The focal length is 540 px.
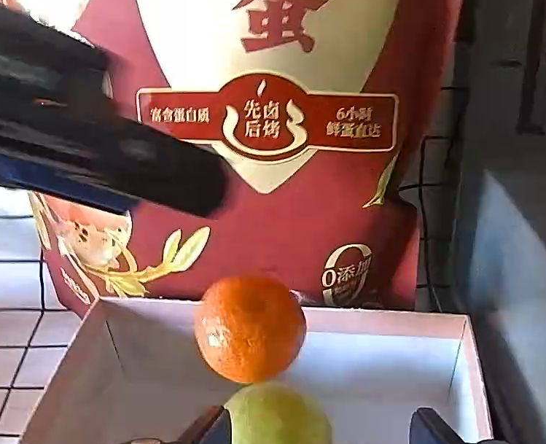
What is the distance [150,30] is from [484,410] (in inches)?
8.45

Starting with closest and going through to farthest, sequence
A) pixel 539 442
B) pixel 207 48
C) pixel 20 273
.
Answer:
pixel 539 442
pixel 207 48
pixel 20 273

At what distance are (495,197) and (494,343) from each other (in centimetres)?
7.4

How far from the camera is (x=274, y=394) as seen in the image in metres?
0.23

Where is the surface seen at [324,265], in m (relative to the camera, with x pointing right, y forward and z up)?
(0.025, 0.262, -0.021)

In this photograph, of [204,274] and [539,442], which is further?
[204,274]

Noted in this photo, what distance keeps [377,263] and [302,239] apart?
0.04 metres

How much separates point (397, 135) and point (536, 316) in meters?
0.10

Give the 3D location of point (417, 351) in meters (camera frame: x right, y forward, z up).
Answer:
(0.071, 0.257, -0.064)

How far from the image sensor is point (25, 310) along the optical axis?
376 millimetres

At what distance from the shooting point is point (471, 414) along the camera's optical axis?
216 millimetres

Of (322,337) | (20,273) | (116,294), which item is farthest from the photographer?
(20,273)

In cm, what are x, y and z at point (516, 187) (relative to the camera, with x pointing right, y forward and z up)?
(11.8, 24.7, 1.9)

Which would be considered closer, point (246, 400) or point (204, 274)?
point (246, 400)

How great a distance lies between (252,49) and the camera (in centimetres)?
22.1

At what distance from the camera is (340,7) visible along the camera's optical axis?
0.21 metres

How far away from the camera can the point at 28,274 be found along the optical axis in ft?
1.22

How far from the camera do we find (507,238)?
0.24 m

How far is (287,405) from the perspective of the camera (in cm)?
22.4

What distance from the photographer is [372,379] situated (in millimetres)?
269

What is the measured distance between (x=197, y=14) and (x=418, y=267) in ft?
0.58

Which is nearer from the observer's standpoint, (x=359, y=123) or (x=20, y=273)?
(x=359, y=123)

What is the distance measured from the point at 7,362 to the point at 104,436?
116mm
